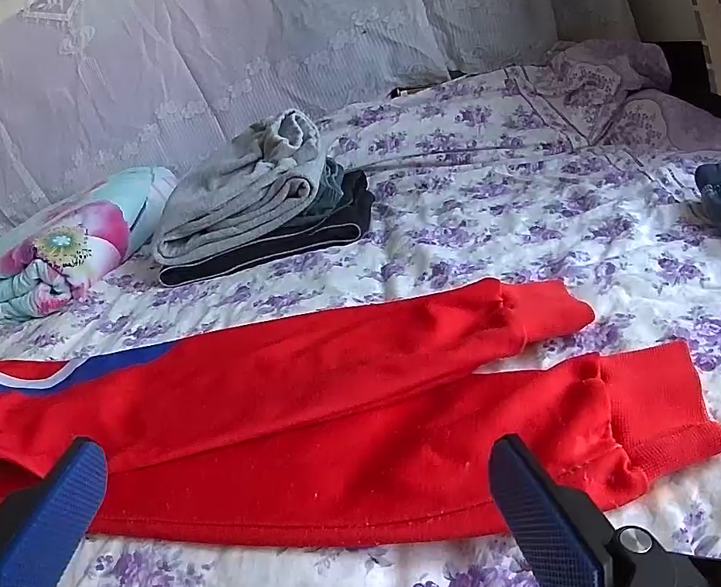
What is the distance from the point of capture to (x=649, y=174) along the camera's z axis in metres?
0.49

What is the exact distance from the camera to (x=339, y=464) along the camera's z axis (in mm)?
234

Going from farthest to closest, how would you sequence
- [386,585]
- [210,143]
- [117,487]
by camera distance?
[210,143] → [117,487] → [386,585]

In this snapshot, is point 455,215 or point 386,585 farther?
point 455,215

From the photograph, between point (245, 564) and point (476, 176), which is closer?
point (245, 564)

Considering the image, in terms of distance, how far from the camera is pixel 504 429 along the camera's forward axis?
207mm

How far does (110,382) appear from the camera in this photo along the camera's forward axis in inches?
14.22

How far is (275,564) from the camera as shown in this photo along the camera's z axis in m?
0.18

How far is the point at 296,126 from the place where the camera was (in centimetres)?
59.3

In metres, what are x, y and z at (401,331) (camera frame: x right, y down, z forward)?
(0.028, 0.025, 0.321)

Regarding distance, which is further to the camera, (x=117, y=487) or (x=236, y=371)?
(x=236, y=371)

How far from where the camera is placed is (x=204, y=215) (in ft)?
1.83

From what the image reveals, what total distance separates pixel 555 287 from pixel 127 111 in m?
0.92

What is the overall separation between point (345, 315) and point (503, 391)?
0.17 m

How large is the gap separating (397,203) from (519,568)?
52.9cm

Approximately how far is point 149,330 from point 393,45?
649mm

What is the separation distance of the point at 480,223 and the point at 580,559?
46.0 cm

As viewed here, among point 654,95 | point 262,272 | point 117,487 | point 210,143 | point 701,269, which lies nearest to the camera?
point 117,487

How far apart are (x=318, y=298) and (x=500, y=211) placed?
0.807 ft

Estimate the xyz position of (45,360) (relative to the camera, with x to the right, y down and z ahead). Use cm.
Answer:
(-35.0, 7.4, 44.5)

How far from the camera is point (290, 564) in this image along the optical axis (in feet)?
0.59

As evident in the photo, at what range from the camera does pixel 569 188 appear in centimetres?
54.1

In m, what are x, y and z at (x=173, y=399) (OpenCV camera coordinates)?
(-0.136, 0.078, 0.324)
